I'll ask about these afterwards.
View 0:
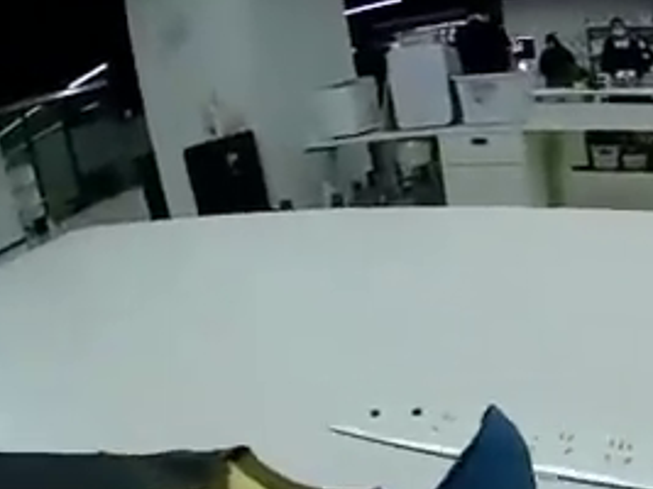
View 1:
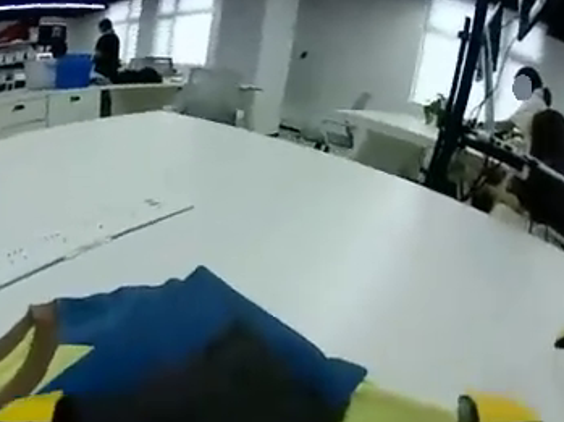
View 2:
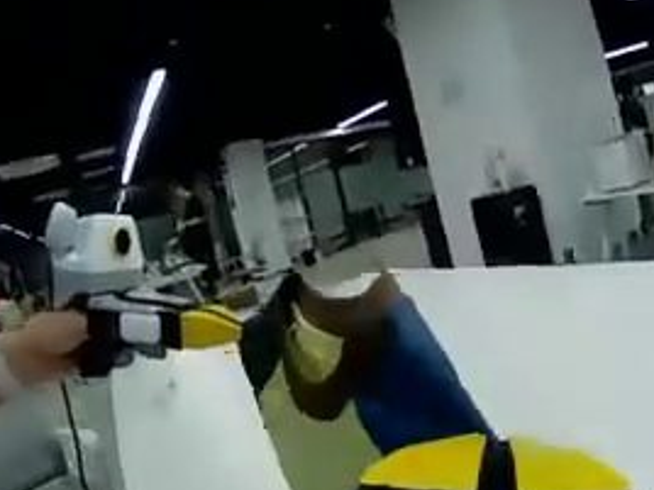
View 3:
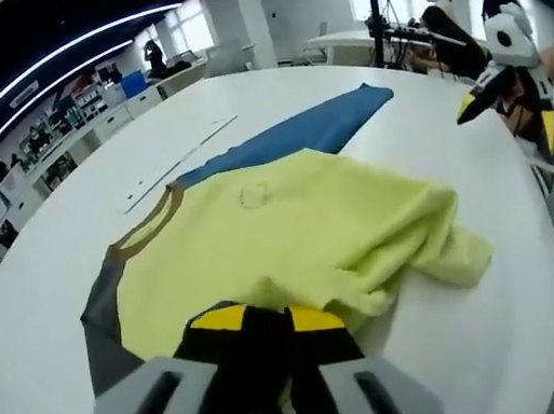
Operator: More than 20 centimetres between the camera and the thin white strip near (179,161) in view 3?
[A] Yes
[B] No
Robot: A
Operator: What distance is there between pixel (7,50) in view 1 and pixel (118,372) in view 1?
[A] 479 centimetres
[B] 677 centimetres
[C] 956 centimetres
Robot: B
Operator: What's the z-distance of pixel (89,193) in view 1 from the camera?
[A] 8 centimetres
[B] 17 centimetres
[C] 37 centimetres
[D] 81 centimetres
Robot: C
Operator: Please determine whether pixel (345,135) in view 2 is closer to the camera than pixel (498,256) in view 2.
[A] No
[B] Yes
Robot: A
